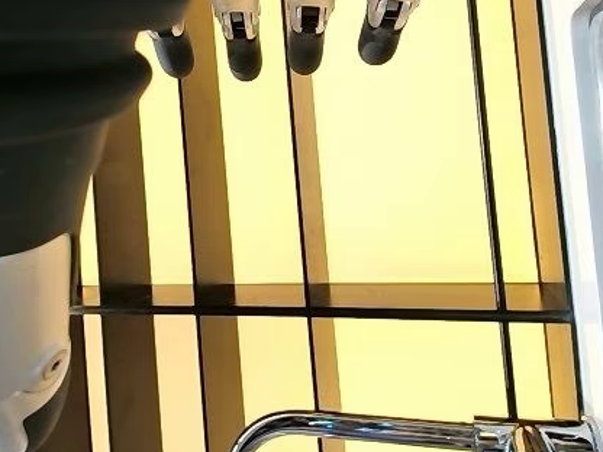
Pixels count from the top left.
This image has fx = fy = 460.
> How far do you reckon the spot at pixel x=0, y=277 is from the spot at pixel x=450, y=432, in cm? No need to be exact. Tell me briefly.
Straight line: 51cm.
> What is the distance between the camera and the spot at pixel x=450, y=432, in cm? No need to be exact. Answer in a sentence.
I'd estimate 49cm.
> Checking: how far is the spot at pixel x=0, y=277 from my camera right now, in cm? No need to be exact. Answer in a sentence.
It's 6cm away.
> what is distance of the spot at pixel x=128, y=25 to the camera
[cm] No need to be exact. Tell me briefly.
Depth: 5cm.
